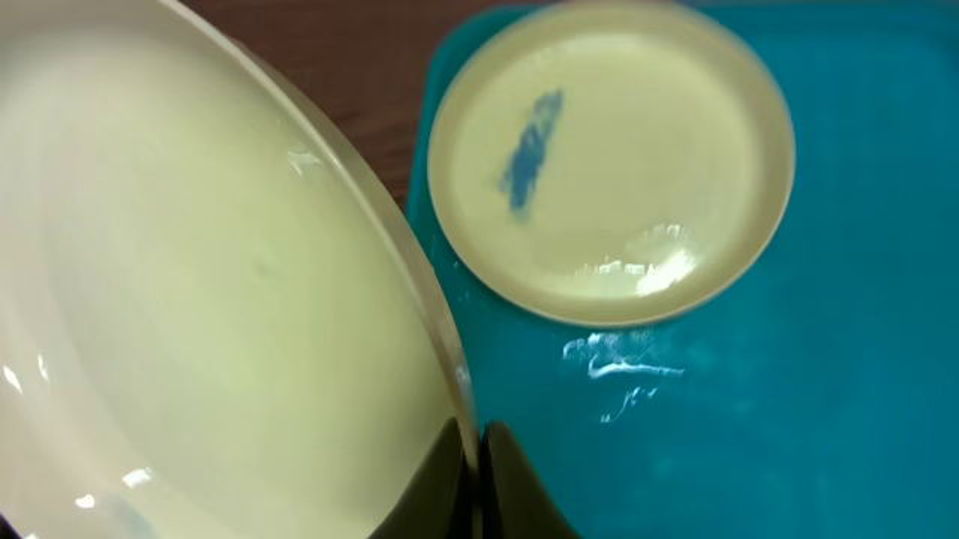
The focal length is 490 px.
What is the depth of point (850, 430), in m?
0.22
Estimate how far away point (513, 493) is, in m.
0.06
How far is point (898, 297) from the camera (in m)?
0.23
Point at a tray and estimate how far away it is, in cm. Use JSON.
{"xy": [743, 421], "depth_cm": 23.2}
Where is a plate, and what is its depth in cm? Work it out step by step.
Location: (615, 147)
Opposite edges: (429, 164), (793, 164)
Span in pixels = 793 − 429 = 364 px
Actual span ≈ 18.7 cm
Depth = focal length × actual span / span in pixels = 490 × 18.7 / 364 = 25.2 cm
